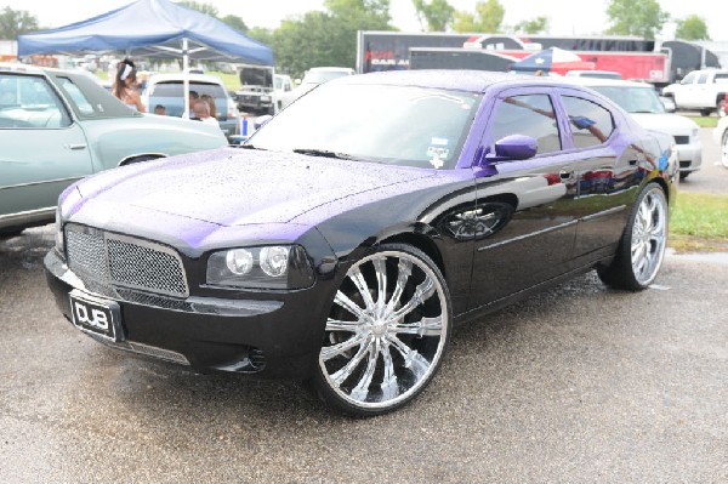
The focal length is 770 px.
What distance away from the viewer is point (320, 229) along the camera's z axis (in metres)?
3.05

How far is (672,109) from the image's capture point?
12.8m

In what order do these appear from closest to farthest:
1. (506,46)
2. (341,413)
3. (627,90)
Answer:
(341,413)
(627,90)
(506,46)

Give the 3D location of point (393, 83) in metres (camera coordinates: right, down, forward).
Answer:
(0.18, -0.94, 4.55)

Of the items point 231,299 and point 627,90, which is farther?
point 627,90

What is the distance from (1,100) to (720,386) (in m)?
5.01

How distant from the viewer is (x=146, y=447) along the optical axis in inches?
120

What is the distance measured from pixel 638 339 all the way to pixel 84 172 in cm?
401

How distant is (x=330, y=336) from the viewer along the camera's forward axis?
3270 millimetres

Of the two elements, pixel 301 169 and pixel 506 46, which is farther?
pixel 506 46

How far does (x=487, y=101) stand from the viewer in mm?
4188

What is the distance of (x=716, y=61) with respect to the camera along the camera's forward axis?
43.0 meters

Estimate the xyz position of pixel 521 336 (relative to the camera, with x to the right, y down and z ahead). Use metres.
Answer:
(0.93, 0.56, 4.52)

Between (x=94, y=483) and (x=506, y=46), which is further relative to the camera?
(x=506, y=46)

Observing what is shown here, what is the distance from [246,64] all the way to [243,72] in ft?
46.1

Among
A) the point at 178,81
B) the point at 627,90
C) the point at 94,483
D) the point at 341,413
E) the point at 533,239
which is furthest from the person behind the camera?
the point at 178,81

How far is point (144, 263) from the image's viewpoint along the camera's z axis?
313 centimetres

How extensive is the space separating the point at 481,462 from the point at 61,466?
5.26ft

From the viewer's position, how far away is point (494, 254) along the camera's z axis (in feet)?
12.9

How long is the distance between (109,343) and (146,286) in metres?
0.31

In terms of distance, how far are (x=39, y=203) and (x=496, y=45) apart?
2795cm

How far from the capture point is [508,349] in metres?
4.28

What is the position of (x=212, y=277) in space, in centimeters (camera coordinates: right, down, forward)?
(-59, 14, 300)
